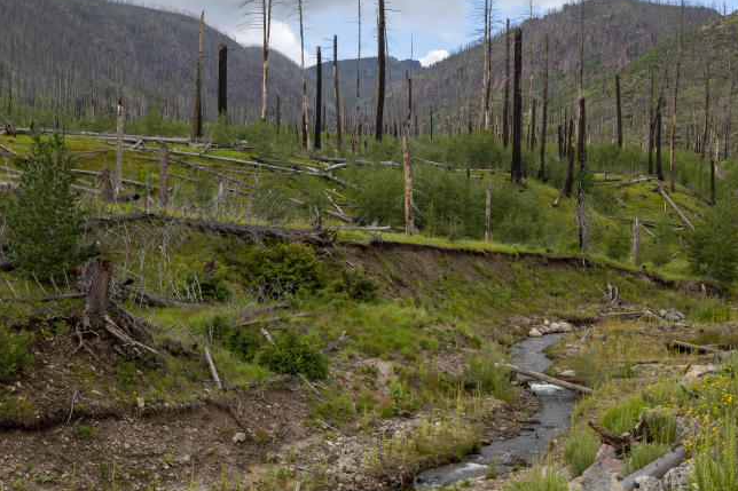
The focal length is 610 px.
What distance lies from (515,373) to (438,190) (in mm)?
15372

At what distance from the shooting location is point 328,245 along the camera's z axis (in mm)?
21864

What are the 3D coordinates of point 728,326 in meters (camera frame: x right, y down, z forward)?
(15.12, 3.43, 24.71)

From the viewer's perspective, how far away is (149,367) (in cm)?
1296

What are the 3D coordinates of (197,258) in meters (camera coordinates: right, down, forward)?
(-5.19, 0.38, 19.28)

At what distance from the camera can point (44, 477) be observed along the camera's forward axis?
33.5 ft

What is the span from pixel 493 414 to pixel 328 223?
12648mm

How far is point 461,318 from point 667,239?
23549 mm

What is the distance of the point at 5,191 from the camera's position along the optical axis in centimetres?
1927

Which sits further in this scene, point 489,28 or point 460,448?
point 489,28

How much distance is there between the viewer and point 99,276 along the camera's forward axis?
487 inches

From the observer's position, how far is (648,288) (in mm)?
31959

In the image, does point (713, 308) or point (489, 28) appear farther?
point (489, 28)

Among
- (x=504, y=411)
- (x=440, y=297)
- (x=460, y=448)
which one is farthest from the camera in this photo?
(x=440, y=297)

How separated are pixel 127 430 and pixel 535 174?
4565 cm

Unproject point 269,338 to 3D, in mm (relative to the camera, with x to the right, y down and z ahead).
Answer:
(-2504, 2374, 15982)

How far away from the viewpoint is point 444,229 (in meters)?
31.5

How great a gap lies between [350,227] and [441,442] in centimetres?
1327

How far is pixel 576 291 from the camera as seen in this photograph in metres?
30.2

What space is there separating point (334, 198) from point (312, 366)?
1819 cm

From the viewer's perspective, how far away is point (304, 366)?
15.3 metres

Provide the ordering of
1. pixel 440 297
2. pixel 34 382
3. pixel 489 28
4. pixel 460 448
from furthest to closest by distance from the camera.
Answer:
1. pixel 489 28
2. pixel 440 297
3. pixel 460 448
4. pixel 34 382

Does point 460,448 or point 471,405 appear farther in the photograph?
point 471,405
